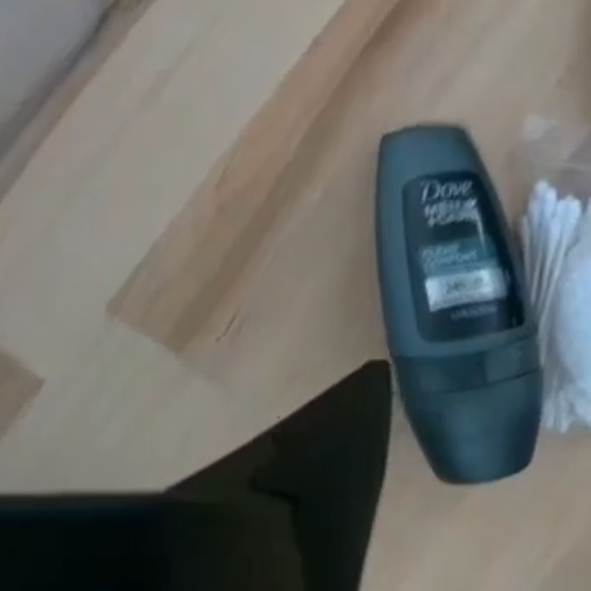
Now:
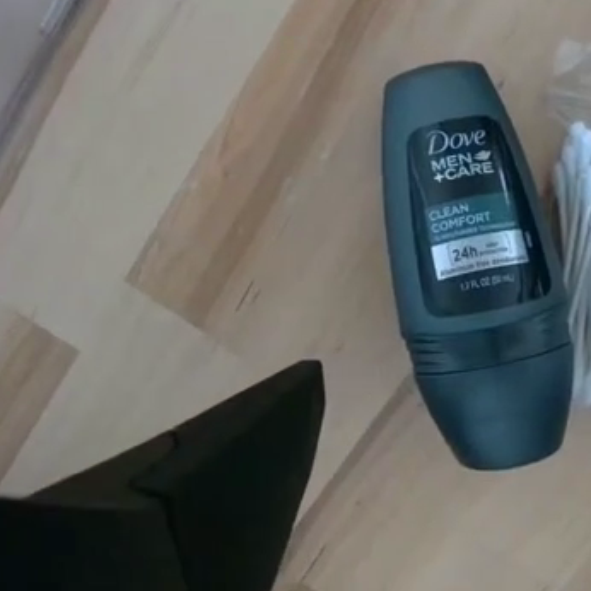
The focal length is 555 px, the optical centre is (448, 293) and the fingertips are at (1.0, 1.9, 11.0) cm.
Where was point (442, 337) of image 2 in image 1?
[433, 360]
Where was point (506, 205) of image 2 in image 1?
[487, 248]
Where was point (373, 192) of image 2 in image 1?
[364, 232]
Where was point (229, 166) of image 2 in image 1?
[223, 203]
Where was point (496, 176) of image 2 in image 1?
[480, 222]
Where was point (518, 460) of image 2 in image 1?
[495, 473]
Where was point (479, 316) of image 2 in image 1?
[465, 343]
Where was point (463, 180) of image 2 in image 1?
[453, 224]
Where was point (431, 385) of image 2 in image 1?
[420, 404]
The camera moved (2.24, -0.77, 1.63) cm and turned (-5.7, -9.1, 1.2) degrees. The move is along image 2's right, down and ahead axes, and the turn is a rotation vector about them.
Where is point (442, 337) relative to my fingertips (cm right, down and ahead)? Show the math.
In image 1: (433, 360)
Lens distortion: small
Corrected for the turn = (433, 360) rotated by (5.7, 9.1, -1.2) degrees = (522, 304)
Shift in x = 522 - 442 = 80 px
Pixels from centre = 522 - 448 = 74 px
Depth = (focal length * move right - pixels from centre * move ahead) / shift = (555 * 2.24 - 74 * 1.63) / 80 = (1243.2 - 120.62) / 80 = 1122.58 / 80 = 14.0 cm
Right of the camera = (x - centre x) * depth / focal length = (442 - 448) * 14.0 / 555 = -0.2 cm
Down from the camera = (y - centre y) * depth / focal length = (337 - 293) * 14.0 / 555 = 1.1 cm
From the fingertips = (right, down, depth) - fingertips = (-0.2, 1.1, 14.0) - (1.0, 1.9, 11.0) = (-1.2, -0.8, 3.0) cm
Would the fingertips close on that exact spot? no
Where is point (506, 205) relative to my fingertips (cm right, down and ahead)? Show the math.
In image 1: (487, 248)
Lens distortion: small
Corrected for the turn = (487, 248) rotated by (5.7, 9.1, -1.2) degrees = (577, 188)
Shift in x = 577 - 506 = 71 px
Pixels from centre = 577 - 448 = 129 px
Depth = (focal length * move right - pixels from centre * move ahead) / shift = (555 * 2.24 - 129 * 1.63) / 71 = (1243.2 - 210.27) / 71 = 1032.93 / 71 = 14.5 cm
Right of the camera = (x - centre x) * depth / focal length = (506 - 448) * 14.5 / 555 = 1.5 cm
Down from the camera = (y - centre y) * depth / focal length = (205 - 293) * 14.5 / 555 = -2.3 cm
From the fingertips = (right, down, depth) - fingertips = (1.5, -2.3, 14.5) - (1.0, 1.9, 11.0) = (0.5, -4.2, 3.5) cm
Would the fingertips close on that exact spot? no
